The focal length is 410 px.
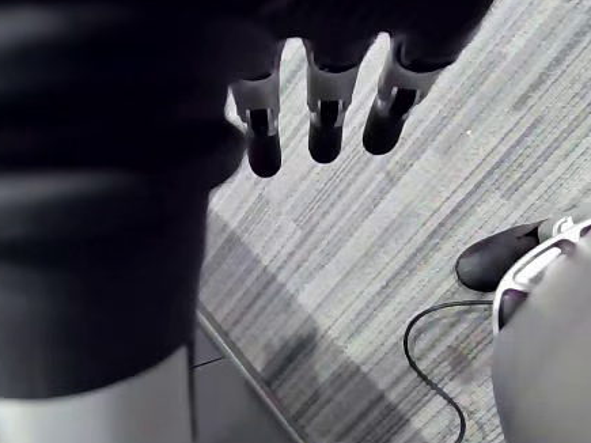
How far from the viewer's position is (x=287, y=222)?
72.0cm

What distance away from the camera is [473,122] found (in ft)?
2.008

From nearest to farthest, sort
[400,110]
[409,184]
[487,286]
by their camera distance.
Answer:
[400,110], [487,286], [409,184]

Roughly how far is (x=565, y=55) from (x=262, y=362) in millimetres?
646

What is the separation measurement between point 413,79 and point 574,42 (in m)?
0.579

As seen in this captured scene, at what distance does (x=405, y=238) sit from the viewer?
633mm

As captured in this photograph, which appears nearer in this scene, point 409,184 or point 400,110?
point 400,110

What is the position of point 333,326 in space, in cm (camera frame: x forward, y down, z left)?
(66.4, 17.3, -6.3)

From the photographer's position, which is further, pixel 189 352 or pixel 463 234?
pixel 463 234

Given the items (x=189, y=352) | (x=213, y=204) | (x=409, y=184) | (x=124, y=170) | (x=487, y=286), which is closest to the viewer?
(x=124, y=170)

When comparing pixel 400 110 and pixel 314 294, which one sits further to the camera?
pixel 314 294

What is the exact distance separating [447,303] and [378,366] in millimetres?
154

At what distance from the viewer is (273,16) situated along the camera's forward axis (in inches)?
2.68

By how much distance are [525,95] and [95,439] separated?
0.665 metres

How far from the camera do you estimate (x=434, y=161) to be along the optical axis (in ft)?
2.065

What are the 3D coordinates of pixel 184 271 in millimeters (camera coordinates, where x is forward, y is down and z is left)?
(68, 8, 19)

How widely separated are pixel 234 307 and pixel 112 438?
69.9cm

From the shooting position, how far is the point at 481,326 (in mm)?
576

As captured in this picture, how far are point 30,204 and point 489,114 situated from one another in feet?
2.141

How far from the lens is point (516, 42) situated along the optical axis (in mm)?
601

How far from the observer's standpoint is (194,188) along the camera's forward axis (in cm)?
6.2

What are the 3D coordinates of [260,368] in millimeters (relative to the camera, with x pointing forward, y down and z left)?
(711, 262, 62)

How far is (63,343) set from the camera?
0.057 m
